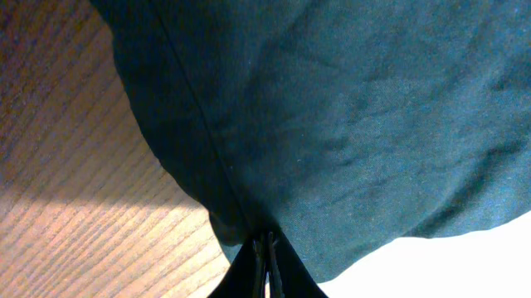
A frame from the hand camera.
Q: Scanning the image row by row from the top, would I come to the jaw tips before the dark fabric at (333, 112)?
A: no
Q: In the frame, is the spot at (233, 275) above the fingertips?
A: no
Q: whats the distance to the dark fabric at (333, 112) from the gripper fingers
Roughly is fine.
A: about 2 in
